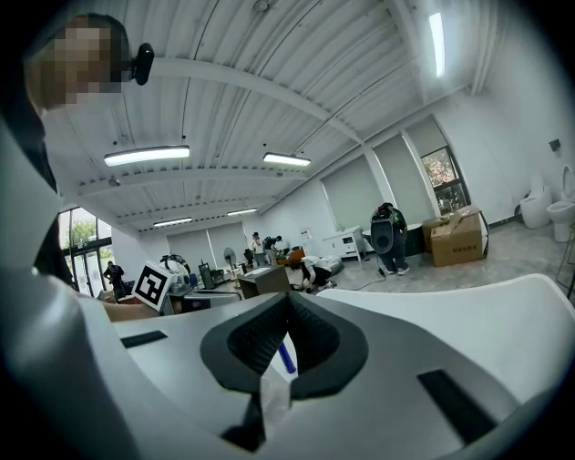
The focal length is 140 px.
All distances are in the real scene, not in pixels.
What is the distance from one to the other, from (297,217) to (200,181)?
3.26 meters

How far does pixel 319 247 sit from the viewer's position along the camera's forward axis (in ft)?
14.68

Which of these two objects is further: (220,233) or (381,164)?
(220,233)

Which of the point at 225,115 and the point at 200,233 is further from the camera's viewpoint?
the point at 200,233

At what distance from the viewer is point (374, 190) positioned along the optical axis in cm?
298.4

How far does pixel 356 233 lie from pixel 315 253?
1777mm

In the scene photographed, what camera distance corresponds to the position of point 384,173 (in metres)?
2.71

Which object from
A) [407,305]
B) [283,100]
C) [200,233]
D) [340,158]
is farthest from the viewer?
[200,233]

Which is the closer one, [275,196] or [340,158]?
[340,158]

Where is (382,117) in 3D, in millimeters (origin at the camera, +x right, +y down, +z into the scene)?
(2012, -2406, 2060)

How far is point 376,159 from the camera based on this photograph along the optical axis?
2.72 metres

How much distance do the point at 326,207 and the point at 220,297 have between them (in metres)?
4.09

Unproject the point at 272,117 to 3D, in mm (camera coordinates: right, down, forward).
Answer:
(-245, -1699, 1742)

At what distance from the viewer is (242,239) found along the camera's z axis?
5.04 metres

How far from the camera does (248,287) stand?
2113 millimetres

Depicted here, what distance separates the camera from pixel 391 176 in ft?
8.64

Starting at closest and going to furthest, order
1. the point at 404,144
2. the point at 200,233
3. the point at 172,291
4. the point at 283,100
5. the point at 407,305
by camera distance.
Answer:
the point at 172,291
the point at 407,305
the point at 283,100
the point at 404,144
the point at 200,233

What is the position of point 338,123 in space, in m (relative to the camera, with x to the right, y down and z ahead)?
(0.915, -1.927, 2.025)

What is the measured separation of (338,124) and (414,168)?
76.65 inches

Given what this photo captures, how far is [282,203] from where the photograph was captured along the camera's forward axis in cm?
528.2

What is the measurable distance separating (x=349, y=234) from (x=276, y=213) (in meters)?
3.12

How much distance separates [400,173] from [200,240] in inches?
242.28

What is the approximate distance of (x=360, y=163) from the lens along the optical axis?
3.06 metres
